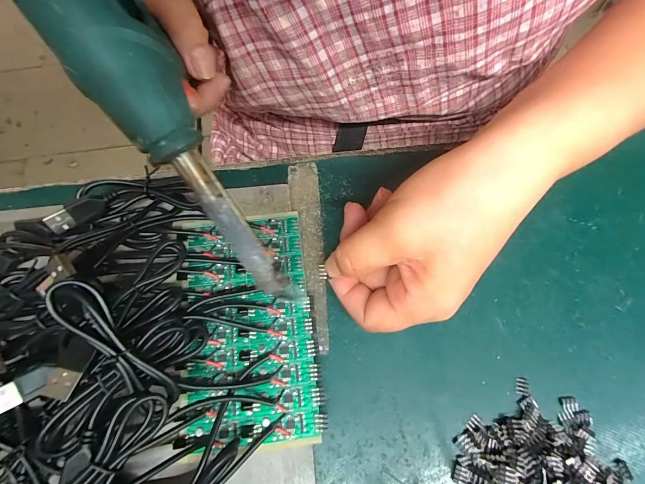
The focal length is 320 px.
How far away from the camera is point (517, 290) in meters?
0.220

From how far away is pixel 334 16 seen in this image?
180mm

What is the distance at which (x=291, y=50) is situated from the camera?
194 millimetres

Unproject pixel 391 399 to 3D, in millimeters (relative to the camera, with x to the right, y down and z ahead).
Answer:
(43, 98, 199)

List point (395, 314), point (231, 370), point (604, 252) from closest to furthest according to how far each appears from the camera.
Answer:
point (395, 314) < point (231, 370) < point (604, 252)

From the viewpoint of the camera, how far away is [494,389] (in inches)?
7.91

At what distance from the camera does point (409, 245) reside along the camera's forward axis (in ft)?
0.501

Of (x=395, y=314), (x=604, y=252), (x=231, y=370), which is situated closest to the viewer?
(x=395, y=314)

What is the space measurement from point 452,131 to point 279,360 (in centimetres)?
24.5

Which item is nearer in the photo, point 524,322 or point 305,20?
point 305,20

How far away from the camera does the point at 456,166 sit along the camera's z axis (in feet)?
0.481

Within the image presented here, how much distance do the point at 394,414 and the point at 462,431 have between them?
0.041 metres

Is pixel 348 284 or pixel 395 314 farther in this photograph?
pixel 348 284

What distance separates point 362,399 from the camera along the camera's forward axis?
200 millimetres

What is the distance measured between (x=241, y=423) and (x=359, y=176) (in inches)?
7.15

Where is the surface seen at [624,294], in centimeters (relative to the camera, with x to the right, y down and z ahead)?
(20.4, 3.5, 21.8)

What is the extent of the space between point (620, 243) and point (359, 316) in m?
0.199

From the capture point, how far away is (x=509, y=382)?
202mm

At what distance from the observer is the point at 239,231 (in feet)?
0.541

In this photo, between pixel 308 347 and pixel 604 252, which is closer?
pixel 308 347

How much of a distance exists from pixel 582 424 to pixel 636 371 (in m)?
0.053

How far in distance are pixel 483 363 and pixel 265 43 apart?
0.798 ft

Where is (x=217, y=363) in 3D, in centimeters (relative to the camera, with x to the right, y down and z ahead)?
(-6.4, 7.4, 19.4)
